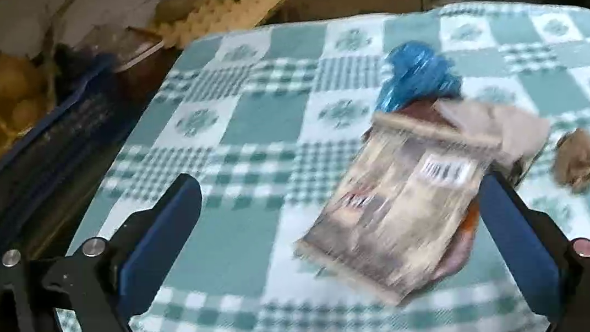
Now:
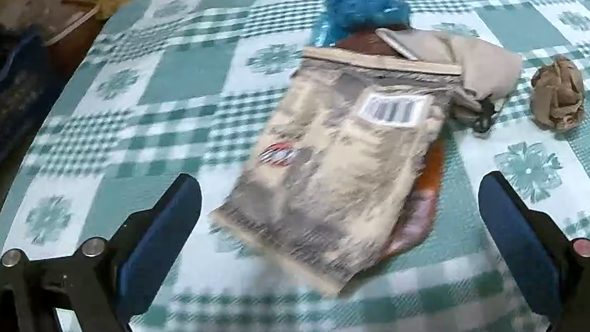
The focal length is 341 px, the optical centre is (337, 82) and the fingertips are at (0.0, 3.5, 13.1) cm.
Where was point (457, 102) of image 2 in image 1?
[494, 165]
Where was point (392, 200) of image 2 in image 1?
[442, 239]
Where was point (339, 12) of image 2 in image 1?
[405, 85]
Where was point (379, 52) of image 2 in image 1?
[435, 121]
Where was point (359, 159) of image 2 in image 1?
[419, 207]
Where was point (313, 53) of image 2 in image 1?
[381, 120]
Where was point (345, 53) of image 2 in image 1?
[408, 121]
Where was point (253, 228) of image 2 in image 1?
[331, 255]
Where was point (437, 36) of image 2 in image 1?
[482, 105]
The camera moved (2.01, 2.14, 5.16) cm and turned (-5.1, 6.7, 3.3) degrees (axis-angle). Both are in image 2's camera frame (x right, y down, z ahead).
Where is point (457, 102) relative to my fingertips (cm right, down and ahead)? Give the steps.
Same point in image 1: (494, 165)
Lens distortion: too large to triangulate
Depth ≈ 19.7 cm
Right of the camera ≈ 7.2 cm
Down from the camera ≈ 1.3 cm
From the fingertips = (right, down, depth) - fingertips = (7.2, 1.3, 19.7) - (0.0, 3.5, 13.1) = (7.2, -2.2, 6.6) cm
Between the fingers? no
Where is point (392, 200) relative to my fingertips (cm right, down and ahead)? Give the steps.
Same point in image 1: (442, 239)
Lens distortion: too large to triangulate
Depth ≈ 13.6 cm
Right of the camera ≈ 2.3 cm
Down from the camera ≈ 5.0 cm
From the fingertips = (right, down, depth) - fingertips = (2.3, 5.0, 13.6) - (0.0, 3.5, 13.1) = (2.3, 1.5, 0.5) cm
Between the fingers? maybe
